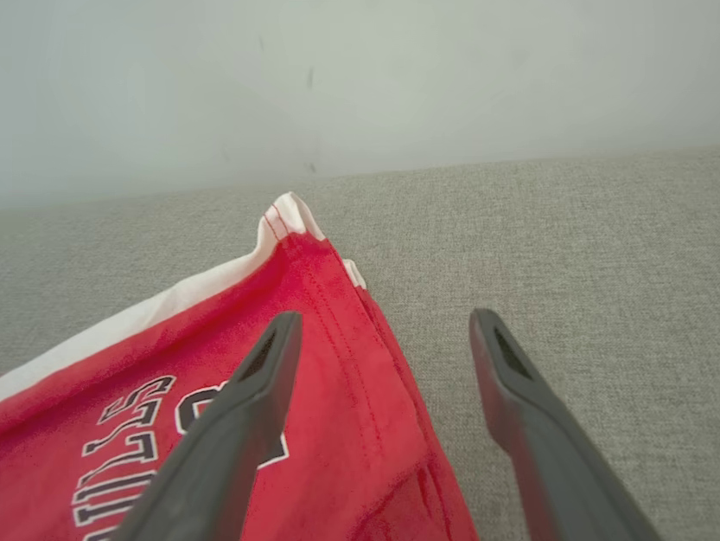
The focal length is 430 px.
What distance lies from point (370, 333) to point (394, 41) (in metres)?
0.289

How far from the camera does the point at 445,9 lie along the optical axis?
1.118 ft

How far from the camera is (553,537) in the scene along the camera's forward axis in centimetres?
5.6

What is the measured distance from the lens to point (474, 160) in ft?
1.382

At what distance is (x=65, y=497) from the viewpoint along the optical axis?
140 millimetres

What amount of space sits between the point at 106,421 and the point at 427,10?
13.75 inches

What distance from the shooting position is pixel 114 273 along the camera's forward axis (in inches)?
10.55

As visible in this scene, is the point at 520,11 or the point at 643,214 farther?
the point at 520,11

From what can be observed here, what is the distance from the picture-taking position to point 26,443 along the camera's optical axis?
161 millimetres

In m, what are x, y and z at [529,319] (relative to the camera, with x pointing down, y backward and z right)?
(0.020, -0.165, 0.068)

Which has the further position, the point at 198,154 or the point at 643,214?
the point at 198,154

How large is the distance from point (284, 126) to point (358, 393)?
1.131ft

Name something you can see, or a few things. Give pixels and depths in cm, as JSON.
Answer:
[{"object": "red shorts", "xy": [2, 461], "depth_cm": 15.7}]

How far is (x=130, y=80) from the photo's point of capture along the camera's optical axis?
0.430 meters

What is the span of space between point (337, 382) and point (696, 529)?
0.393 ft

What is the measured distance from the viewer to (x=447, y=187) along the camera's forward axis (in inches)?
9.94

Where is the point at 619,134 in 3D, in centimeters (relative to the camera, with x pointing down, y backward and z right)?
(-12.5, -37.7, 23.6)

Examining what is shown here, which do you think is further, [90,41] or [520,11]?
[90,41]
